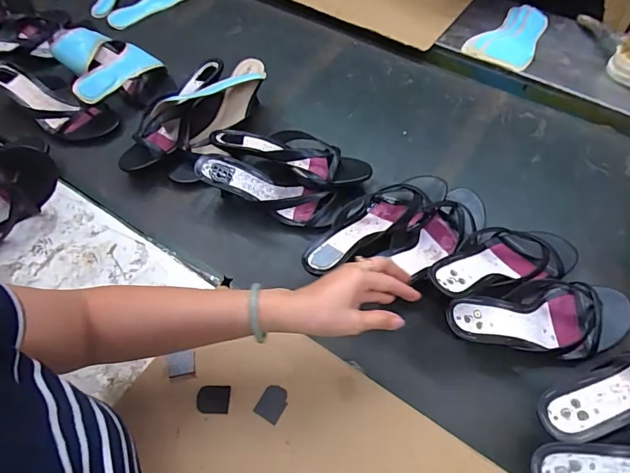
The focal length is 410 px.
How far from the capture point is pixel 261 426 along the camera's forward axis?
0.466 metres

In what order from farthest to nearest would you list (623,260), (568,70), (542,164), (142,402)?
1. (568,70)
2. (542,164)
3. (623,260)
4. (142,402)

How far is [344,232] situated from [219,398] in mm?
260

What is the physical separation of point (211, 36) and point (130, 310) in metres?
0.695

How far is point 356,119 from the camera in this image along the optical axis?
740 millimetres

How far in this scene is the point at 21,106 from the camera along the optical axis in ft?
2.360

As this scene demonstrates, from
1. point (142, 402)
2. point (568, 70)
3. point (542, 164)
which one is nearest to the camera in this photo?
point (142, 402)

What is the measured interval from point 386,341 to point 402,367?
0.038 meters

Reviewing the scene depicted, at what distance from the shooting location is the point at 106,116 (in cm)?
76.1

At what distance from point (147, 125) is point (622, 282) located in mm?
734

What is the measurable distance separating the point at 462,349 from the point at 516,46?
23.49 inches

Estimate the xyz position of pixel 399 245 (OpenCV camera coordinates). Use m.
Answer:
(0.113, 0.012, 0.549)

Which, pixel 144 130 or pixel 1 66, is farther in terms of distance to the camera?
pixel 1 66

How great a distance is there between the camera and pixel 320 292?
403 mm

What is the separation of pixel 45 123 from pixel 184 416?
23.04 inches

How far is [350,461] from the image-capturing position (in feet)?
1.462

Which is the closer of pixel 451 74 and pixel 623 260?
pixel 623 260

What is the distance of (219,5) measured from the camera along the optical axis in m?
0.938

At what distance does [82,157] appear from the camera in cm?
70.6

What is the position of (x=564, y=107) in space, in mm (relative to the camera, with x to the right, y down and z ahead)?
(451, -232, 744)

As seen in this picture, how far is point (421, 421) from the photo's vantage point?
1.484 feet

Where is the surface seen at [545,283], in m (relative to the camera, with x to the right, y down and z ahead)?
(0.308, 0.063, 0.552)

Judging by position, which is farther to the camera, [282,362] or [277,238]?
[277,238]
